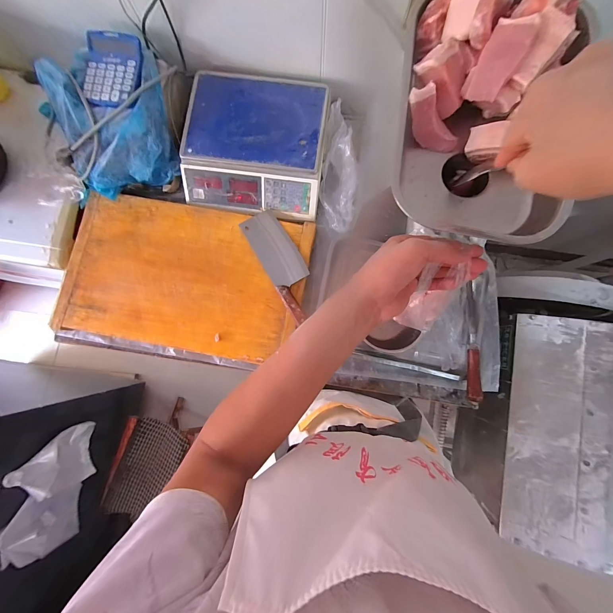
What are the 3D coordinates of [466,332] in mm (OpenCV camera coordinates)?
(382, 61, 668)

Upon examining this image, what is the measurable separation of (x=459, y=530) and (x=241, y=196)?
0.720 metres

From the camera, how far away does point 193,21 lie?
0.614m

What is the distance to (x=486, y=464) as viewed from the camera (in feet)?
2.418

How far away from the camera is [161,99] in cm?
63.3

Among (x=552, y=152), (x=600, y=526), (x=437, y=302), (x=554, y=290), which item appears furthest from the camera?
(x=554, y=290)

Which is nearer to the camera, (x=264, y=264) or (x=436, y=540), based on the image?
(x=436, y=540)

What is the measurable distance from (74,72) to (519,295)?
1.269 meters

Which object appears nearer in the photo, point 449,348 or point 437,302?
point 437,302

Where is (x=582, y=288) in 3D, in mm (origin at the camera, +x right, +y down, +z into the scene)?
(717, -46, 725)

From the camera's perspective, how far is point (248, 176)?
66.9 cm

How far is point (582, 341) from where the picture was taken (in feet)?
2.120

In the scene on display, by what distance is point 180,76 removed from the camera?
69.3 centimetres

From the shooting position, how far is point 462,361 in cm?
66.8

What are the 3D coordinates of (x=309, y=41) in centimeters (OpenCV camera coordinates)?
(0.7, -65.3, 68.8)

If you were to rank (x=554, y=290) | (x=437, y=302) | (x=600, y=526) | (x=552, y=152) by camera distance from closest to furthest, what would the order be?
(x=552, y=152) < (x=437, y=302) < (x=600, y=526) < (x=554, y=290)

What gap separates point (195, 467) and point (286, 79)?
90.9cm

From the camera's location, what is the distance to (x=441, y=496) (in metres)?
0.267

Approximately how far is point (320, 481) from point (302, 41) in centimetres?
92.4

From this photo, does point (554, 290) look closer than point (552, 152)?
No

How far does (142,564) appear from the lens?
0.639 feet

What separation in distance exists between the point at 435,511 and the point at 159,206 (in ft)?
2.634

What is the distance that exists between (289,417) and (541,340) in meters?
0.671
